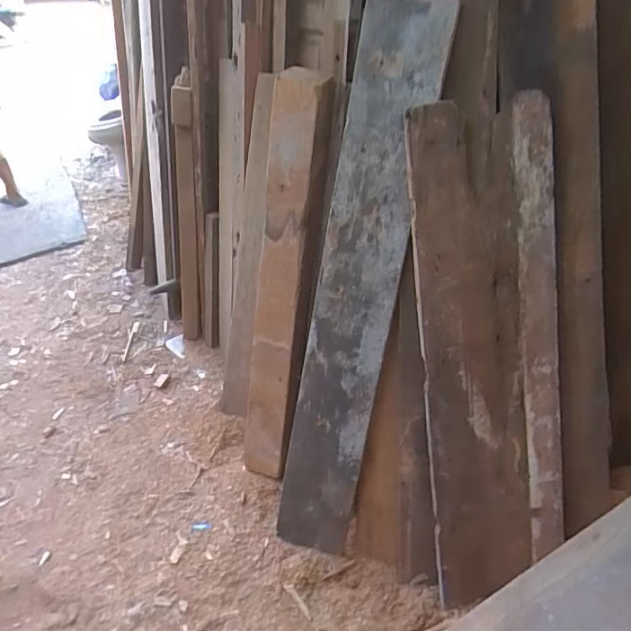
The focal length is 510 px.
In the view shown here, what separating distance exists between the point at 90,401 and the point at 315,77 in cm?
128.1

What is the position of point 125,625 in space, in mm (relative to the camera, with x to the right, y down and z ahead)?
(-447, 727, 1201)

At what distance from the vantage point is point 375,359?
114.8 centimetres

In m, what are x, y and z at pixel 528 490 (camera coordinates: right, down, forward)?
(0.469, 0.384, 1.122)

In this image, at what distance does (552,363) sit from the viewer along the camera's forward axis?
1.08 metres

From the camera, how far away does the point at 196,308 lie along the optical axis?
1.93 meters

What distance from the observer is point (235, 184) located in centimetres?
151.9

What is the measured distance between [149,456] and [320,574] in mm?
636

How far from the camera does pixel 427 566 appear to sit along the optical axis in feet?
3.91

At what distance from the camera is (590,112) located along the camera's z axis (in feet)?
3.51

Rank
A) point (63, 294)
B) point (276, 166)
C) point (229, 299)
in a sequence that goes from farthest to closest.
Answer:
point (63, 294)
point (229, 299)
point (276, 166)

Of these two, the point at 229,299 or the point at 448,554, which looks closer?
the point at 448,554

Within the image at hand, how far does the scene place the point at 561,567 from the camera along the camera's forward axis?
0.47 metres

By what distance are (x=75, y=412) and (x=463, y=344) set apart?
1.33 meters

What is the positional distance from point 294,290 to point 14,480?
1.04 meters

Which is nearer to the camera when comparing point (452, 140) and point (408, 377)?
point (452, 140)

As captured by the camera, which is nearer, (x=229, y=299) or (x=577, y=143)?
(x=577, y=143)

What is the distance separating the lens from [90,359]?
74.92 inches

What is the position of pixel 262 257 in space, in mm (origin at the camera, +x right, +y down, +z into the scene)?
(-135, -149, 1317)

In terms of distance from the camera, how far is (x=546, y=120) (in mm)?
1033

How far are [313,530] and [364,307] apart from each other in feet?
1.98

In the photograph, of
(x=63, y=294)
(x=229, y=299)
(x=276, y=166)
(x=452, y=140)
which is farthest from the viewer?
(x=63, y=294)

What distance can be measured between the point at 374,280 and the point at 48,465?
1178 millimetres
